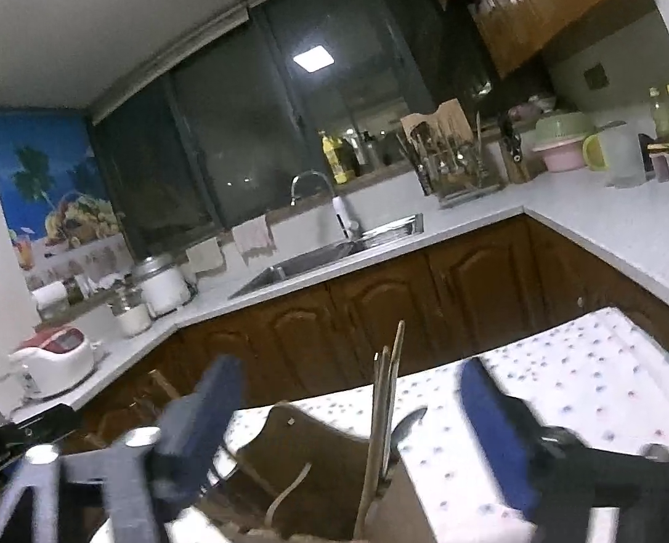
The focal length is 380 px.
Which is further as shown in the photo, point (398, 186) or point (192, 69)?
point (192, 69)

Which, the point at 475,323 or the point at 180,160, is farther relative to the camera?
the point at 180,160

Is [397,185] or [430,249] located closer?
[430,249]

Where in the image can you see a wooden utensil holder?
(339,540)

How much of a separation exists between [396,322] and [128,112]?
2.145m

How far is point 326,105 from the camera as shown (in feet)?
6.077

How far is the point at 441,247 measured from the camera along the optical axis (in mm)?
1208

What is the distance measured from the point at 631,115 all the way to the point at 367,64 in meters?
1.300

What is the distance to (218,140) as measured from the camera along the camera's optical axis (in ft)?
6.683

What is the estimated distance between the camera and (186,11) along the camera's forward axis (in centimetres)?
159.0

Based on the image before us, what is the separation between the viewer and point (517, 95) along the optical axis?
158.5cm

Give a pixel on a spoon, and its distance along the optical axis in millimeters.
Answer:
[401, 430], 221 millimeters

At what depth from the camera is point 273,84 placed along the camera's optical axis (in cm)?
188.2

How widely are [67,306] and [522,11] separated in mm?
2308

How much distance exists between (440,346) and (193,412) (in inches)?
51.49

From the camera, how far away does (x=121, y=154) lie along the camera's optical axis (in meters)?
2.167

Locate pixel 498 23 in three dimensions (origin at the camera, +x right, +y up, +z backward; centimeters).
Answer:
(66.2, 101.3, -120.1)

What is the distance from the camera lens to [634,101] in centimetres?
90.1

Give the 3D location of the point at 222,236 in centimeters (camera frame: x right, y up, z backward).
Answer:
(-60.2, 18.5, -198.0)
